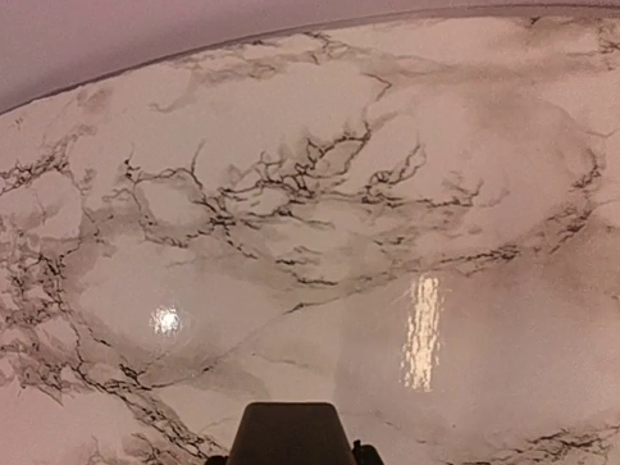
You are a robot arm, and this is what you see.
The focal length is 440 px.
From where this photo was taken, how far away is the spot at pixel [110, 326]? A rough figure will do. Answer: 0.22 meters, roughly.
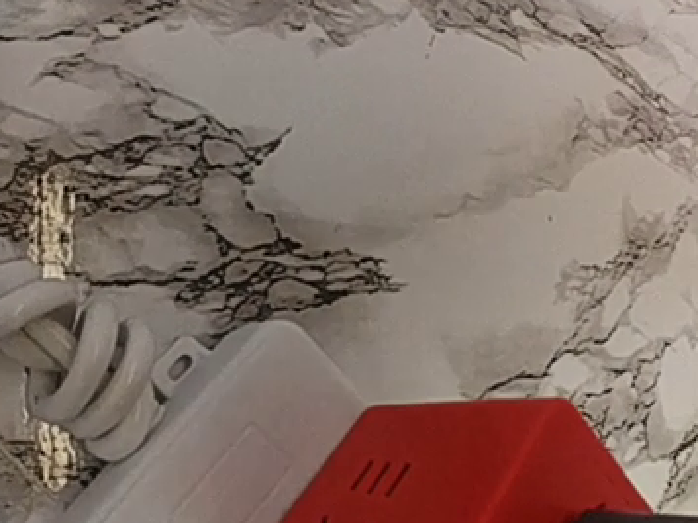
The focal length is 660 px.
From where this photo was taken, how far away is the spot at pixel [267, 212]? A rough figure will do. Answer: 0.19 meters, roughly.
